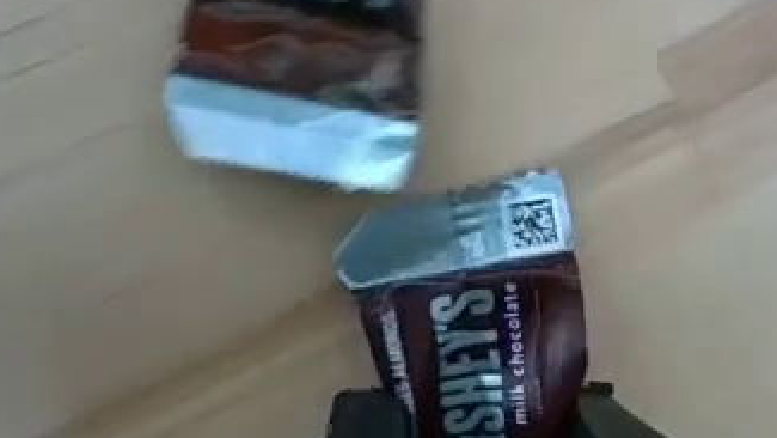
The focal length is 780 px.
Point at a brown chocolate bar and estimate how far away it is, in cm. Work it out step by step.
Position in the image: (295, 80)
Edges: (192, 2), (418, 21)
Span in pixels = √((418 - 192)² + (21 - 2)²) = 227 px
True span ≈ 2.6 cm
Depth = focal length × true span / span in pixels = 780 × 2.6 / 227 = 8.9 cm
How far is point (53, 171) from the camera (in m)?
0.095
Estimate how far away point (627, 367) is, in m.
0.100
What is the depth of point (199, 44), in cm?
8.7
